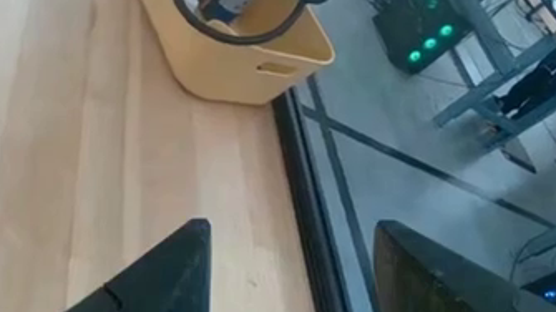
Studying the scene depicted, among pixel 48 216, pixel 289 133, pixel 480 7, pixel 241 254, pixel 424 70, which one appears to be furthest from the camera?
pixel 424 70

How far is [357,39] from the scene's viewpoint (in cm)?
314.1

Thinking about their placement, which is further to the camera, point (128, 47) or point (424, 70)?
point (424, 70)

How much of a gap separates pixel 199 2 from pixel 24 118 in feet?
0.808

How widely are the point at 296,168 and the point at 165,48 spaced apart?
148mm

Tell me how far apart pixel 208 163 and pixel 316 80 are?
212.4 cm

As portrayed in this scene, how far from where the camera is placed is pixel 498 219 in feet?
9.714

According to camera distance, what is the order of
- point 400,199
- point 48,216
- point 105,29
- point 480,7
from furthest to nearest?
point 480,7, point 400,199, point 105,29, point 48,216

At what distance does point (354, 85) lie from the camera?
274.0 cm

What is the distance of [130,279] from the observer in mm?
77

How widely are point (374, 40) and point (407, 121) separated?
2.093 feet

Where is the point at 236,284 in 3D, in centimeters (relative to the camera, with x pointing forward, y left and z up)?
(36.0, 2.8, -8.6)

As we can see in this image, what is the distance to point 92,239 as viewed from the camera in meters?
0.303

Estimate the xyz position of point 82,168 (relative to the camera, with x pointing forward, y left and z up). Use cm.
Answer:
(32.7, 12.2, -0.8)

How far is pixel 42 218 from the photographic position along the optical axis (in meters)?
0.289

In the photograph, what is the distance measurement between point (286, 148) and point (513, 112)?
334.6 centimetres

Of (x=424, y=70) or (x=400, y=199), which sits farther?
(x=424, y=70)

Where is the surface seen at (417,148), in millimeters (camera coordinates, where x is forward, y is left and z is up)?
(2795, -701, 37)

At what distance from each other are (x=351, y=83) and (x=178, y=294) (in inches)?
105.76

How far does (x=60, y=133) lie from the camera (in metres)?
0.332

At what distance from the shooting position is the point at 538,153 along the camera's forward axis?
4.010 m

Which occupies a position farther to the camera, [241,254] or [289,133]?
[289,133]

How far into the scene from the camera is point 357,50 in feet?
9.975
